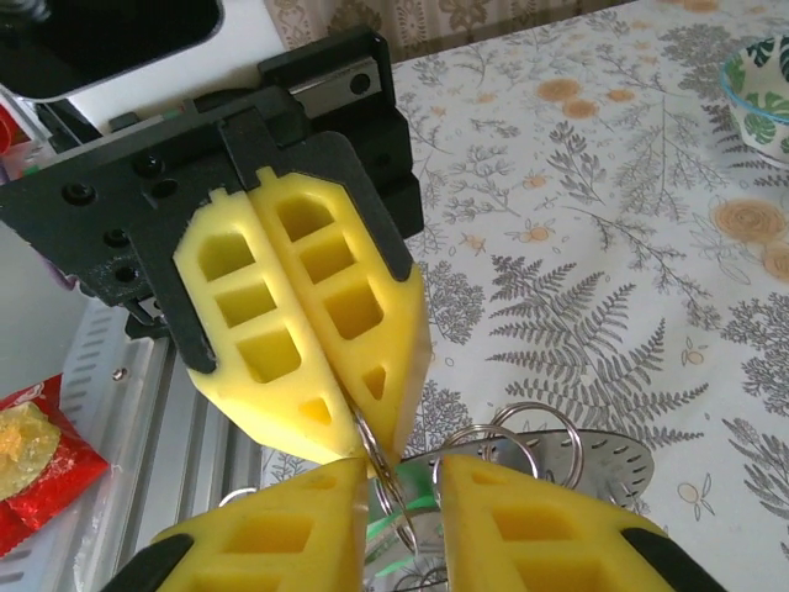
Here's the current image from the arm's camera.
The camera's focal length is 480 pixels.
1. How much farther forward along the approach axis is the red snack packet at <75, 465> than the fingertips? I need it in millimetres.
Roughly 133mm.
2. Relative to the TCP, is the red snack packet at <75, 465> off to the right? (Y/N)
N.
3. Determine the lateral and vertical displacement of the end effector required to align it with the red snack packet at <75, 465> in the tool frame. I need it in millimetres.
Left 180mm, down 127mm.
